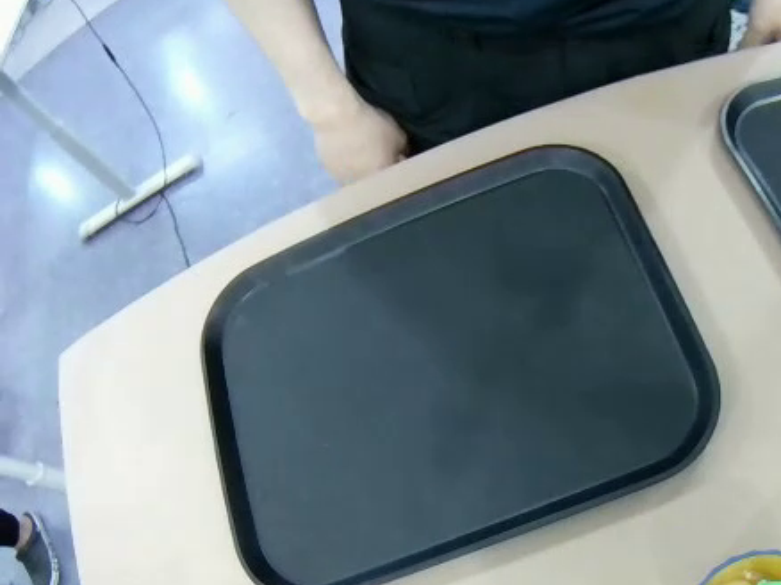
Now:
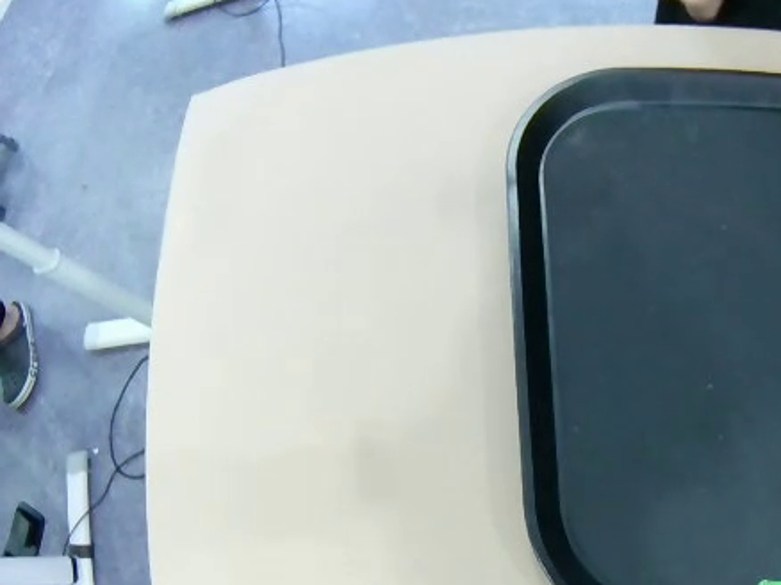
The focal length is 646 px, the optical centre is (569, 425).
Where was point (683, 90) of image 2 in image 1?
[292, 262]
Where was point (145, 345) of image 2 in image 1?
hidden
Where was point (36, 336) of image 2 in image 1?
[51, 537]
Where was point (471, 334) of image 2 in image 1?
[206, 458]
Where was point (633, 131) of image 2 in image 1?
[268, 303]
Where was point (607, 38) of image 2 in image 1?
[254, 242]
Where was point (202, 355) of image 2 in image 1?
[92, 509]
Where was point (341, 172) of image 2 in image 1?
[135, 384]
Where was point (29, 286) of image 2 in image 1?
[34, 496]
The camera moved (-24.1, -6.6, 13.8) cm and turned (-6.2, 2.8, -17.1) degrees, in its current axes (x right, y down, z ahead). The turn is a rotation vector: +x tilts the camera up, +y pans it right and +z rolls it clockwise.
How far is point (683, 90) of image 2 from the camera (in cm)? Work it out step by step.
Match in image 1: (292, 262)
Lens distortion: too large to triangulate
Depth ≈ 29.3 cm
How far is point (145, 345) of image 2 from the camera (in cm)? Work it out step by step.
Match in image 1: hidden, so can't triangulate
Depth ≈ 114.4 cm
